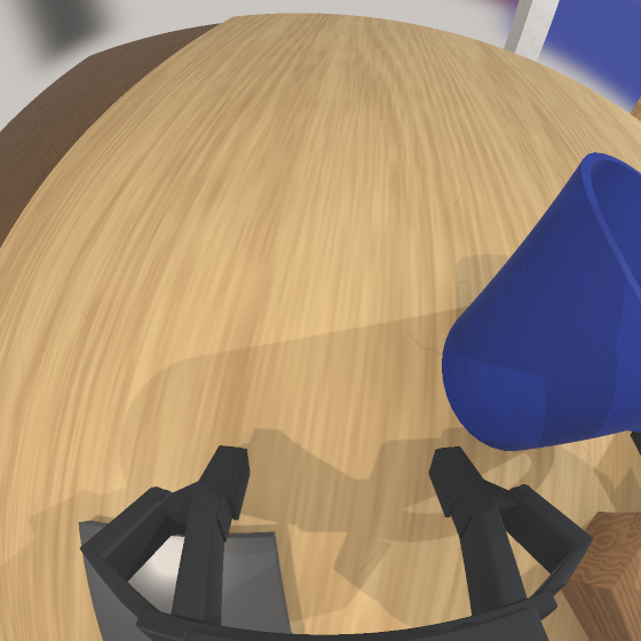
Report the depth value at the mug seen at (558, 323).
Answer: 61 millimeters
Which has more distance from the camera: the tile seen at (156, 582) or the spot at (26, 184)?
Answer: the spot at (26, 184)
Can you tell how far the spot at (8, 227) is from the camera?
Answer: 1198 millimeters
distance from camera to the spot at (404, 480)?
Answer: 115 millimeters
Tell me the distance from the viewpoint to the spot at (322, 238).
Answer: 164 millimeters
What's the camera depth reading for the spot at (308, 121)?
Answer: 215 millimeters
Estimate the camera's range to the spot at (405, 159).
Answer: 196 millimeters
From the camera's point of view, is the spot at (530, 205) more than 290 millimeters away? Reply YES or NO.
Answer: NO
